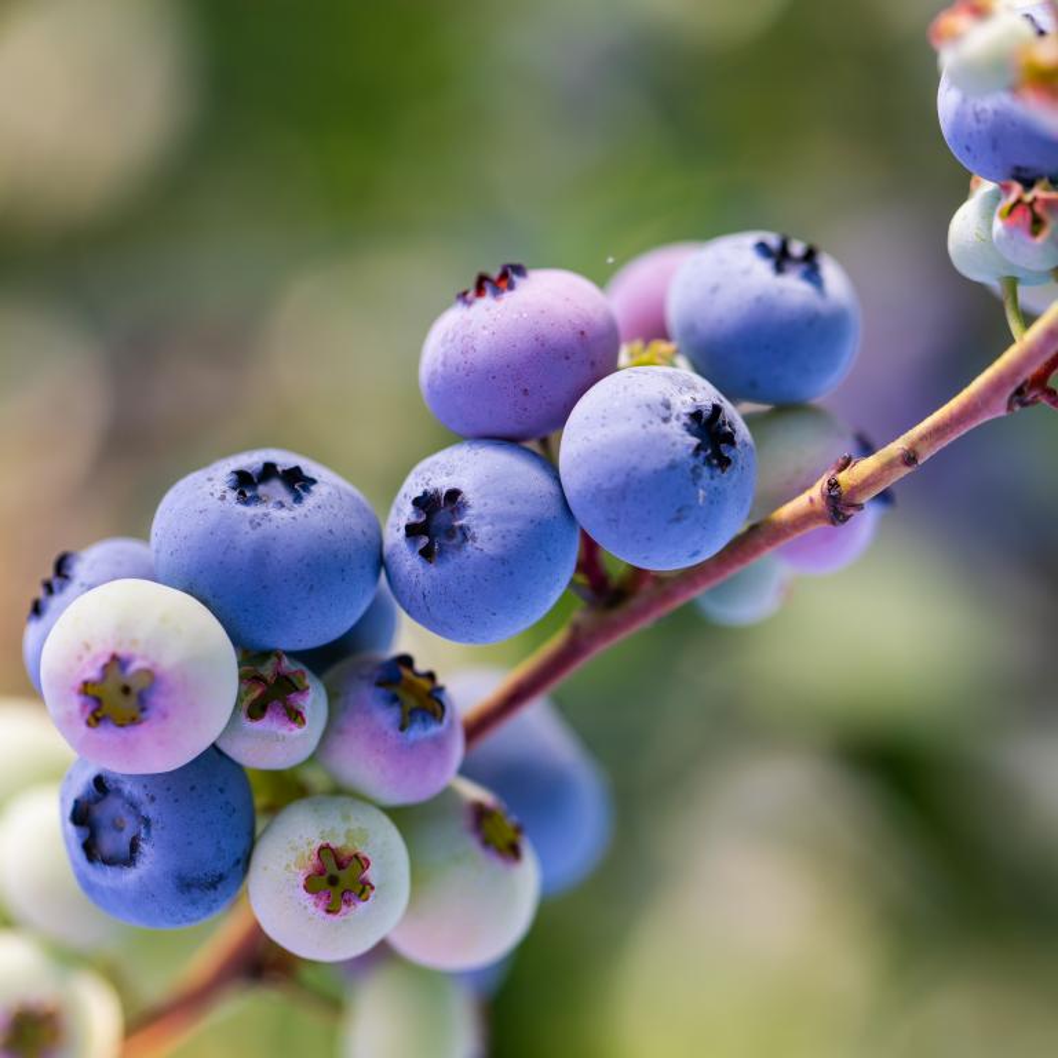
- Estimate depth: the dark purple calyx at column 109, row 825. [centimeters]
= 13.8
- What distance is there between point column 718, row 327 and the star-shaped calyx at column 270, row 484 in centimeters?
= 3.7
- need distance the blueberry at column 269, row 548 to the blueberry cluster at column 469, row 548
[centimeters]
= 1.4
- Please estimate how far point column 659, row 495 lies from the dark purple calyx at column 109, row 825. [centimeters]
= 4.5
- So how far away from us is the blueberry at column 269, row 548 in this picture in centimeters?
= 13.5
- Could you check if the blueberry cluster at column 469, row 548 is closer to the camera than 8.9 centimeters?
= no
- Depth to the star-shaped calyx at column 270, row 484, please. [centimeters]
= 13.9
